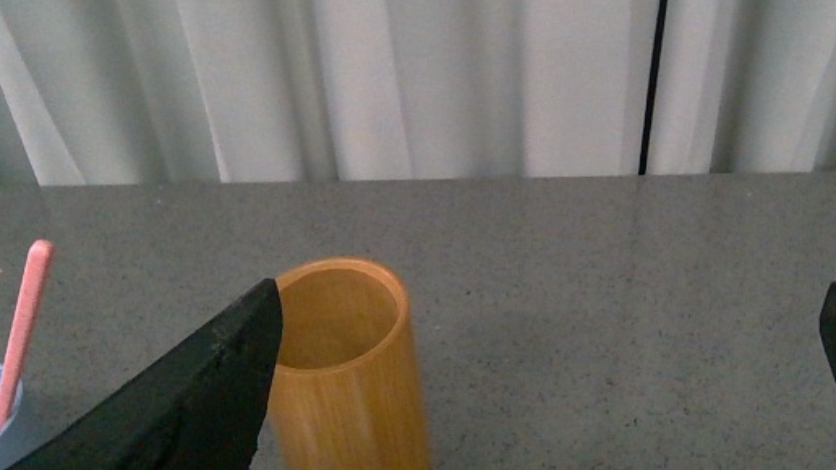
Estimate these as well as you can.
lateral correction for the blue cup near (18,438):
Left by 22.6 centimeters.
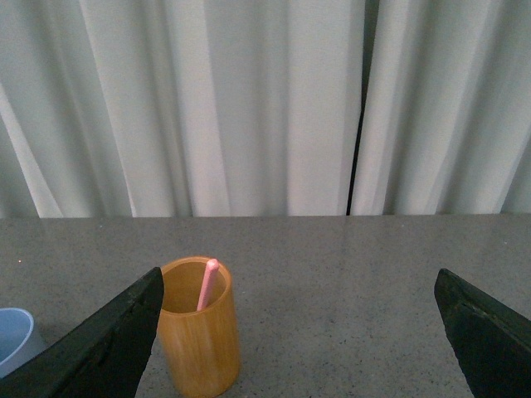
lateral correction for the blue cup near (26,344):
Left by 22.1 centimeters.
